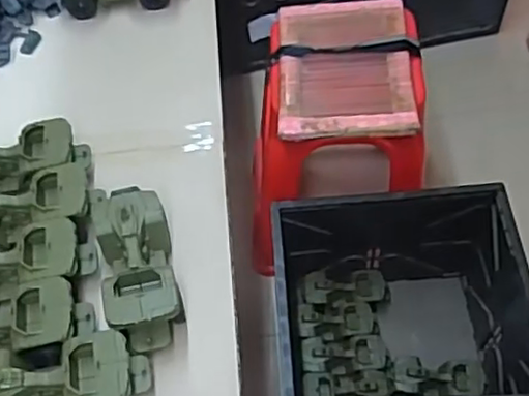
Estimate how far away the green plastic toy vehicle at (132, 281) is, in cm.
74.1
